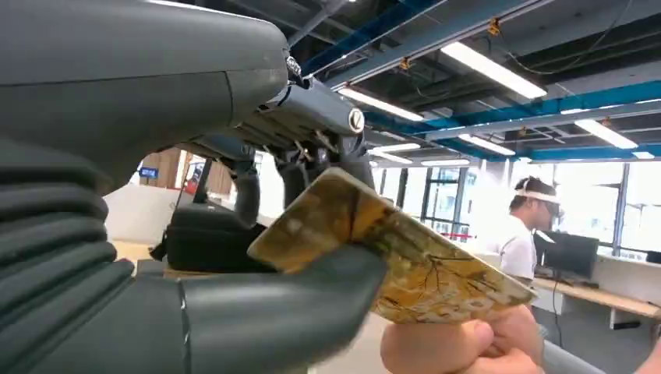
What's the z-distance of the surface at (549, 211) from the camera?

136.8 cm.

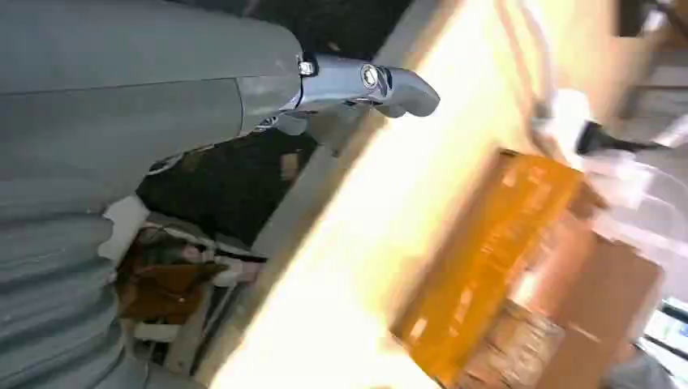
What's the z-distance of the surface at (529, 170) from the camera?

31.1 cm.

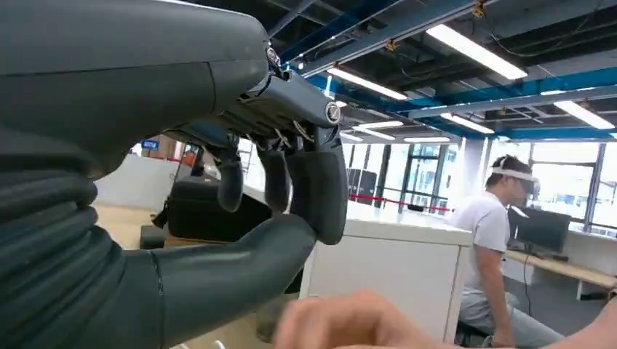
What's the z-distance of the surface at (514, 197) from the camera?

138.0 cm.

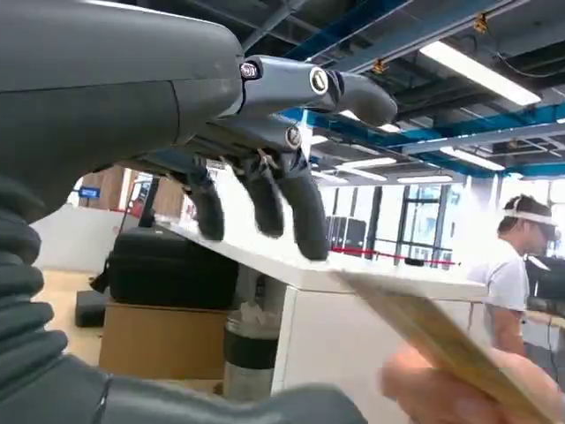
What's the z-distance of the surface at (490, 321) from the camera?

124.8 cm.

